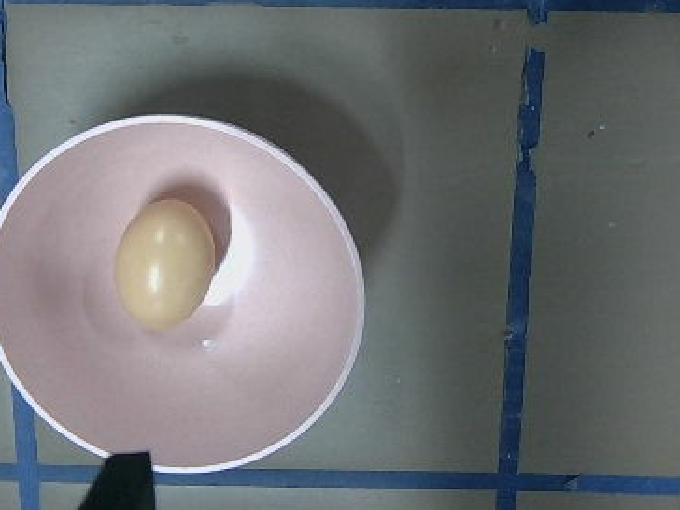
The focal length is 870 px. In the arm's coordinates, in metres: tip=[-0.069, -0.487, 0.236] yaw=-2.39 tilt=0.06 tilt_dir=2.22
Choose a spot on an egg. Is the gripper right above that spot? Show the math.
Egg: at (167, 243)
Spot straight below the gripper: (378, 193)
Gap right in the picture: about -0.091 m
Gap up in the picture: about -0.012 m
Picture right, in the arm's axes = (cos(yaw), sin(yaw)) = (cos(-2.39), sin(-2.39)) = (-0.731, -0.683)
Picture up, in the arm's axes = (-sin(yaw), cos(yaw)) = (0.683, -0.731)
Move = gap right * picture right + gap up * picture up = -0.091 * (-0.731, -0.683) + (-0.012) * (0.683, -0.731) = (0.058, 0.071) m
Goal = tip + move = (-0.069, -0.487) + (0.058, 0.071) = (-0.011, -0.416) m
Length of the move = sqrt(0.058^2 + 0.071^2) = 0.092 m
Lined up (within 0.02 m)? 0.092 >= 0.02, so no
